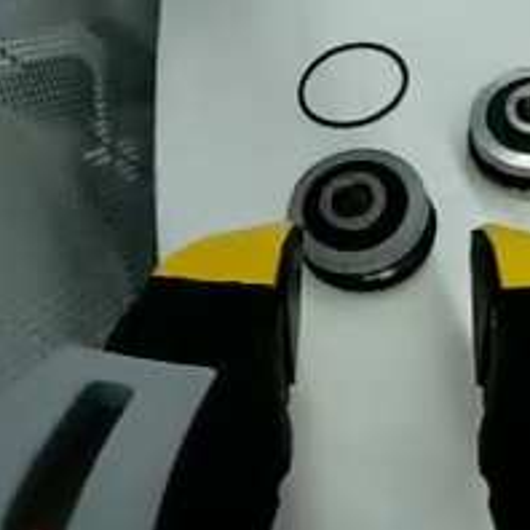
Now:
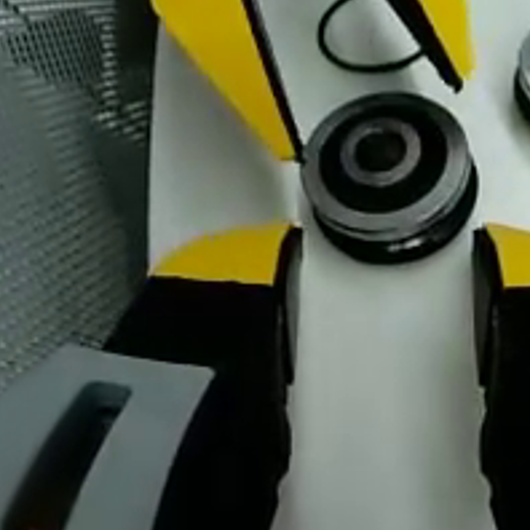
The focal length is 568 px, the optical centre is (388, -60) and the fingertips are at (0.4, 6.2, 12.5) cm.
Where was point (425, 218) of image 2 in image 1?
[393, 254]
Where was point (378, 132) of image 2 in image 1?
[350, 184]
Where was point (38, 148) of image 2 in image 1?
[38, 186]
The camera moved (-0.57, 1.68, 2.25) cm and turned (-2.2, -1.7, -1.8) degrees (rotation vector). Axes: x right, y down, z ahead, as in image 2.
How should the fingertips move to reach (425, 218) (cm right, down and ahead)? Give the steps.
Match in image 1: (393, 254)
Lens distortion: too large to triangulate
Depth by eye ≈ 11.6 cm
Right of the camera ≈ 0.8 cm
Down from the camera ≈ 6.2 cm
From the fingertips = (right, down, depth) - fingertips = (0.8, 6.2, 11.6) - (0.4, 6.2, 12.5) = (0.4, 0.0, -0.9) cm
If I closed now, would that point be between the fingertips? yes
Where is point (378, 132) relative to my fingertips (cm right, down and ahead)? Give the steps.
Match in image 1: (350, 184)
Lens distortion: too large to triangulate
Depth by eye ≈ 13.5 cm
Right of the camera ≈ -0.2 cm
Down from the camera ≈ 4.8 cm
From the fingertips = (right, down, depth) - fingertips = (-0.2, 4.8, 13.5) - (0.4, 6.2, 12.5) = (-0.6, -1.4, 1.0) cm
If I closed now, would that point be between the fingertips? maybe
